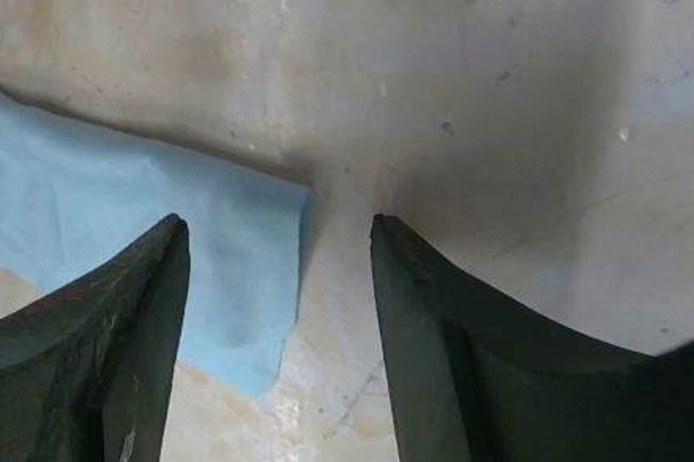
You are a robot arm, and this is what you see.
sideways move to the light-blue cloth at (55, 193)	left by 76 millimeters
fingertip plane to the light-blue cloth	37 millimeters
